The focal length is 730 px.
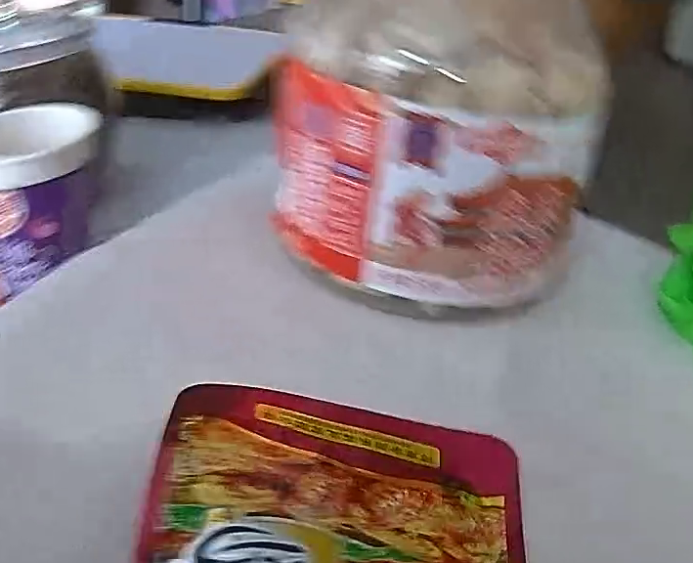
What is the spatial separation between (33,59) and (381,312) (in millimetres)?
363

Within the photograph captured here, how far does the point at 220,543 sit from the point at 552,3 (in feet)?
0.636

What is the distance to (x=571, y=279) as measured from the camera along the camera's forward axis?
0.295 metres

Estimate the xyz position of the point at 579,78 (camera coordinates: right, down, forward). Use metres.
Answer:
(0.078, -0.071, 0.232)

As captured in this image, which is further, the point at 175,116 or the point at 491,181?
the point at 175,116

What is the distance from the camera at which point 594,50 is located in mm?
242

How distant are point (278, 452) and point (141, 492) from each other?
1.86 inches

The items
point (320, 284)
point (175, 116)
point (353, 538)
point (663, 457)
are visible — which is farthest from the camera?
point (175, 116)

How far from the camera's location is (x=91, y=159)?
390 mm

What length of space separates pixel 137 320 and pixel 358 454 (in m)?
0.111

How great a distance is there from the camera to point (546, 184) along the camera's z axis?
0.775ft

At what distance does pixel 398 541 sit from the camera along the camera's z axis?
14.5 cm

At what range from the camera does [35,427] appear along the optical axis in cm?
19.4

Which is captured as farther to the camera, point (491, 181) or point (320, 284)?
point (320, 284)

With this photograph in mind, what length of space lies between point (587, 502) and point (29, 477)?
0.156 m

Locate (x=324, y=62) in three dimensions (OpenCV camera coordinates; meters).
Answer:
(-0.006, -0.073, 0.235)

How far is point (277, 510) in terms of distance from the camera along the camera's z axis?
0.475ft

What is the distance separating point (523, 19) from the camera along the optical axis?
22.0 cm

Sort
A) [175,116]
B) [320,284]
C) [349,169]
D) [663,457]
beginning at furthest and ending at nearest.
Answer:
[175,116] → [320,284] → [349,169] → [663,457]

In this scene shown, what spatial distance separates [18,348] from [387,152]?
0.444 ft

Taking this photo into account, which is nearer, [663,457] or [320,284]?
[663,457]

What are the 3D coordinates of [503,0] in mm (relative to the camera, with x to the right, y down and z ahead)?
(50, -91, 218)

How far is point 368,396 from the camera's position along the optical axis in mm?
219
